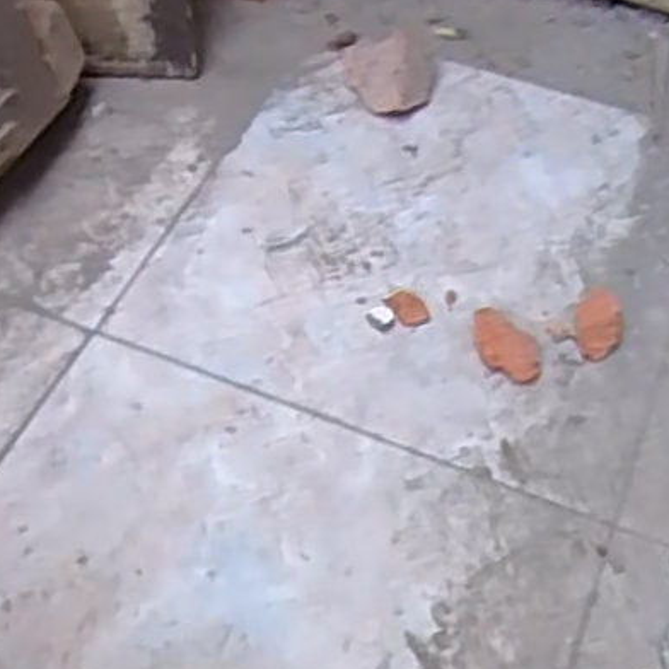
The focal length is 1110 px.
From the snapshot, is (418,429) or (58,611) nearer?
(58,611)

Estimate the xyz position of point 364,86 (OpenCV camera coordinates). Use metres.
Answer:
(0.026, -0.219, 0.972)

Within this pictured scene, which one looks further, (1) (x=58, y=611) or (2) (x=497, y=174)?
(2) (x=497, y=174)

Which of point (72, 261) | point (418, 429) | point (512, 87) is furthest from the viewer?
point (512, 87)

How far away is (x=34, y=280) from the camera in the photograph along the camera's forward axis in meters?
0.87

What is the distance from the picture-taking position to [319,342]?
833mm

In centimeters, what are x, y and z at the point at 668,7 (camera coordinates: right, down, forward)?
(31.4, -30.8, 101.7)

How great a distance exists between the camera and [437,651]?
0.70 m

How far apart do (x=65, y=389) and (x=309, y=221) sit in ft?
0.76

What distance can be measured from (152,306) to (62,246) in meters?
0.10

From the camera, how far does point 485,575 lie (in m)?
0.72

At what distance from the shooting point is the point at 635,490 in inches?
29.76

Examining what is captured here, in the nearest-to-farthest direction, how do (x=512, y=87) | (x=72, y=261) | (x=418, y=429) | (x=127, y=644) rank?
(x=127, y=644) → (x=418, y=429) → (x=72, y=261) → (x=512, y=87)

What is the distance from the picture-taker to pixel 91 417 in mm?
798

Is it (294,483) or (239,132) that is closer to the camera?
(294,483)

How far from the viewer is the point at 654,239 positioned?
0.88 m

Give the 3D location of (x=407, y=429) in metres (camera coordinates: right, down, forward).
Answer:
(0.051, 0.066, 0.786)

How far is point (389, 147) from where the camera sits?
939mm

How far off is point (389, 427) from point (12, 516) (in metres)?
0.26

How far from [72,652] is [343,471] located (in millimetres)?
203

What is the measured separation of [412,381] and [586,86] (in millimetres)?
371

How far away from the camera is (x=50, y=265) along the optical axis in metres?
0.88

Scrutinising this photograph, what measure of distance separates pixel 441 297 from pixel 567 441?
148mm
